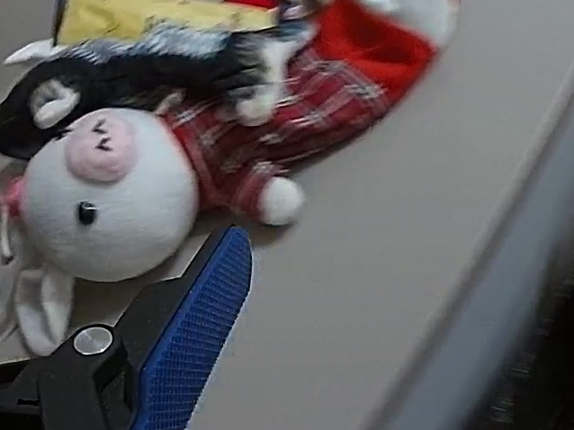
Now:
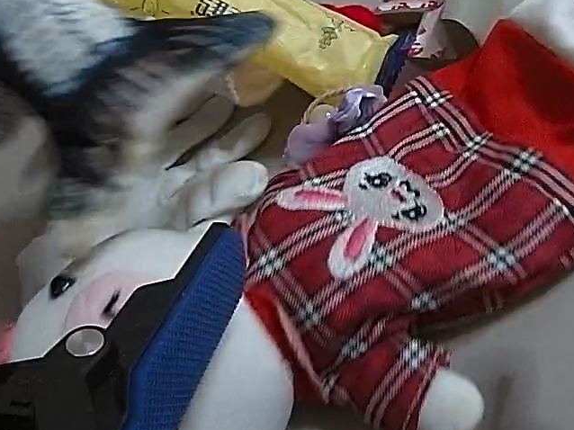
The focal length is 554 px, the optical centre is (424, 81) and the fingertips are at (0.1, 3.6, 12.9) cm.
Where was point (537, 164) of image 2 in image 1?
[343, 68]
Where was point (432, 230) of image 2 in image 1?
[279, 103]
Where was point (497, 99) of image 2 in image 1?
[331, 38]
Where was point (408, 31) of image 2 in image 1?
[285, 3]
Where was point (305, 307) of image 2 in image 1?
[201, 137]
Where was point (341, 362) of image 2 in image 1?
[224, 173]
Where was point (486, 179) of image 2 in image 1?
[312, 77]
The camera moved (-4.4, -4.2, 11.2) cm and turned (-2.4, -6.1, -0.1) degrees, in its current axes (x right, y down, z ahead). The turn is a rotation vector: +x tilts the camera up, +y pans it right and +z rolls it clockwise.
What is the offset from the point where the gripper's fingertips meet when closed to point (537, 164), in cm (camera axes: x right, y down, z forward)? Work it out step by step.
Same point in image 1: (343, 68)
Lens distortion: small
Corrected for the turn = (343, 68) rotated by (2.4, 6.1, 0.1) degrees = (402, 45)
Disparity in x = 402 - 537 = -135 px
Pixels from centre = 402 - 424 = -22 px
Depth = (focal length * move right - pixels from centre * move ahead) / disparity = (554 * (-4.4) - (-22) * 11.2) / (-135) = (-2437.6 - (-246.4)) / (-135) = -2191.2 / (-135) = 16.2 cm
Right of the camera = (x - centre x) * depth / focal length = (537 - 424) * 16.2 / 554 = 3.3 cm
Down from the camera = (y - centre y) * depth / focal length = (164 - 81) * 16.2 / 554 = 2.4 cm
Offset = (right, down, depth) - fingertips = (3.3, 2.4, 16.2) - (0.1, 3.6, 12.9) = (3.2, -1.2, 3.3) cm
Would the fingertips close on that exact spot? no
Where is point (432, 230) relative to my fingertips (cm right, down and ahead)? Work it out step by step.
Same point in image 1: (279, 103)
Lens distortion: small
Corrected for the turn = (279, 103) rotated by (2.4, 6.1, 0.1) degrees = (341, 79)
Disparity in y = 79 - 230 = -151 px
Pixels from centre = 79 - 81 = -2 px
Depth = (focal length * move down - pixels from centre * move ahead) / disparity = (554 * (-4.2) - (-2) * 11.2) / (-151) = (-2326.8 - (-22.4)) / (-151) = -2304.4 / (-151) = 15.3 cm
Right of the camera = (x - centre x) * depth / focal length = (432 - 424) * 15.3 / 554 = 0.2 cm
Down from the camera = (y - centre y) * depth / focal length = (230 - 81) * 15.3 / 554 = 4.1 cm
Offset = (right, down, depth) - fingertips = (0.2, 4.1, 15.3) - (0.1, 3.6, 12.9) = (0.1, 0.5, 2.4) cm
Would the fingertips close on that exact spot? no
